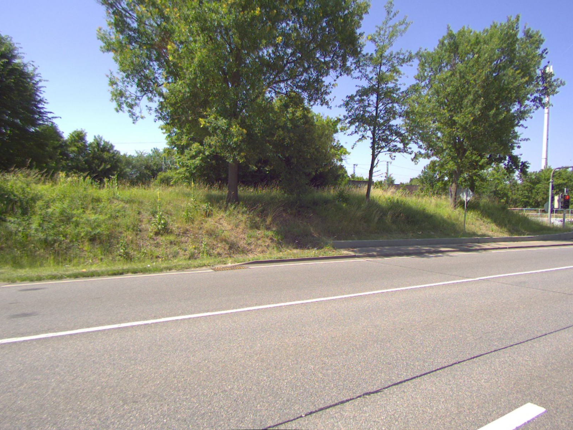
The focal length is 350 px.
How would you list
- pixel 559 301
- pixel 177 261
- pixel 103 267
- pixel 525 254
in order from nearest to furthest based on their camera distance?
pixel 559 301, pixel 103 267, pixel 177 261, pixel 525 254

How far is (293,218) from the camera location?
16.8m

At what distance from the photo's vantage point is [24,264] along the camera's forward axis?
29.2 feet

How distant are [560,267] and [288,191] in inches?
410

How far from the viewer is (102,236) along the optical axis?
1158 centimetres

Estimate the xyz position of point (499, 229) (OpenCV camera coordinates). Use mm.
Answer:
(14410, 960, 24630)

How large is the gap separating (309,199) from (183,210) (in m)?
7.97

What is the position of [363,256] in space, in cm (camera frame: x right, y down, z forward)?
(274, 143, 1271)

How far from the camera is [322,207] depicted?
1924cm

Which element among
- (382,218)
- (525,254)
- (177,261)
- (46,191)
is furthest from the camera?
(382,218)

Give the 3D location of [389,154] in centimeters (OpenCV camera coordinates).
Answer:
(600, -341, 2099)

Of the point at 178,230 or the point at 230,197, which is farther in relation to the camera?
the point at 230,197

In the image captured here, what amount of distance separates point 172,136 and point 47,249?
18006mm

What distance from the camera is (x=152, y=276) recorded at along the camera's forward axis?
8.05 m

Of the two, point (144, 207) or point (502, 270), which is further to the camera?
point (144, 207)

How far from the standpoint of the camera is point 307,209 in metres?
18.7

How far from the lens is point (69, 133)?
46.3 metres

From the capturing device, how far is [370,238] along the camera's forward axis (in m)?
15.4

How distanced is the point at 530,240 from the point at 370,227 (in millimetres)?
11063

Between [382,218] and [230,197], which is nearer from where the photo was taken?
[230,197]

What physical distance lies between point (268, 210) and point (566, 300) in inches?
463

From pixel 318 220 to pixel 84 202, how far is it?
33.7 feet

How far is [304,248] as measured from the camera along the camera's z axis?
1328 cm
